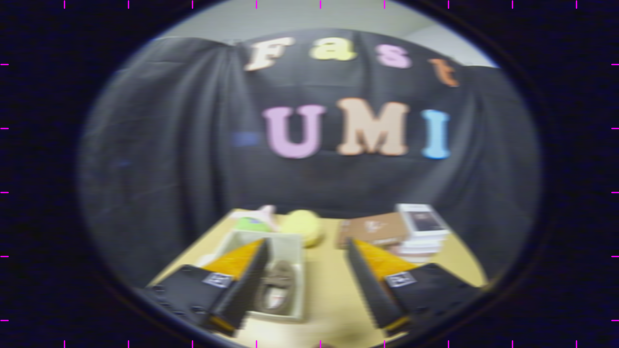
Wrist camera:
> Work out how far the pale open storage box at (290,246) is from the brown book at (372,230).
317 millimetres
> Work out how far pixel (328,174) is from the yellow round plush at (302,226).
Straight line: 387 millimetres.
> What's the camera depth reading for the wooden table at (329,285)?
Roughly 372 millimetres.
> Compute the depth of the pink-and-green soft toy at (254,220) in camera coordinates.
It's 557 millimetres away.
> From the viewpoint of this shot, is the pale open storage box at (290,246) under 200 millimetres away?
No
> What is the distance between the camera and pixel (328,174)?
Pixel (328,174) sits about 832 millimetres away.
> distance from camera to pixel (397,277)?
Pixel (397,277) sits about 67 millimetres away.
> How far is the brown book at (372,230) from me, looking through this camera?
Roughly 540 millimetres from the viewpoint.
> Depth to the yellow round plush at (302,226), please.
539 millimetres from the camera.
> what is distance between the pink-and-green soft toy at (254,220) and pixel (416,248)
approx 606 millimetres
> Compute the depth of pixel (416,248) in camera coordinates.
That's 418 millimetres.
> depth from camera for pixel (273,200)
Close to 920 millimetres.
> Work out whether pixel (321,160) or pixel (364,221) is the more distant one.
Pixel (321,160) is further away.
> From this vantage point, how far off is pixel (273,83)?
Roughly 737 millimetres from the viewpoint.
